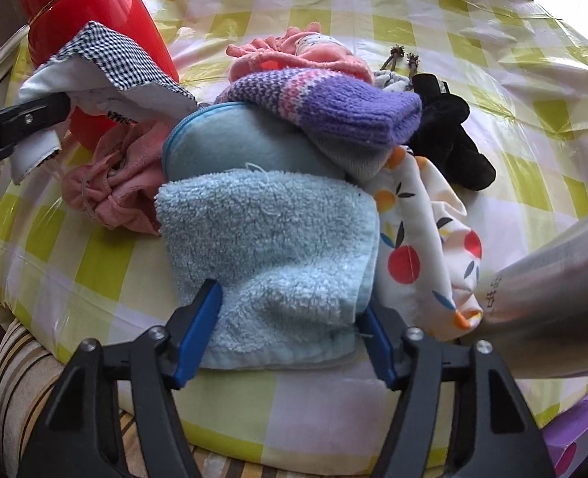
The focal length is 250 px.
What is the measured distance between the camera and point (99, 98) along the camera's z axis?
0.098m

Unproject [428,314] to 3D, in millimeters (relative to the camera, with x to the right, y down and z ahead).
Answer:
(60, 35, 99)

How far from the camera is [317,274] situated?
0.098 meters

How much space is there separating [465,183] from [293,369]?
15.4cm

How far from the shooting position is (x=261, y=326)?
106mm

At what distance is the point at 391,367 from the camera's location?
0.070 metres

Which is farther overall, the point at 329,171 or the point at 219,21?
the point at 219,21

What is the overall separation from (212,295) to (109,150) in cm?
12.4

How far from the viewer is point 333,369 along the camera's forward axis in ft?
0.377

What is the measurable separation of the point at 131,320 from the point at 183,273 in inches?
2.44

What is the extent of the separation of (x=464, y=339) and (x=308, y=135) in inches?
5.38

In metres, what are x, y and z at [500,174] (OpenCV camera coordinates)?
(0.172, -0.048, 0.152)

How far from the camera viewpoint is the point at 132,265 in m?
0.145

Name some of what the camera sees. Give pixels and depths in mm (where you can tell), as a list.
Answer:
- light blue towel [271,241]: 107 mm
- fruit-print cloth [415,228]: 113 mm
- steel cylinder [551,290]
- blue zip pouch [234,142]: 109 mm
- striped cushion [16,372]

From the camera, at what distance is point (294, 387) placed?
4.44 inches

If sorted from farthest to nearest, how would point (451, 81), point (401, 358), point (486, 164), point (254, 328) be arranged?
point (451, 81) → point (486, 164) → point (254, 328) → point (401, 358)

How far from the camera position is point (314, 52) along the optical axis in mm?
138

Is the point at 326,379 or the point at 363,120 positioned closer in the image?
the point at 363,120
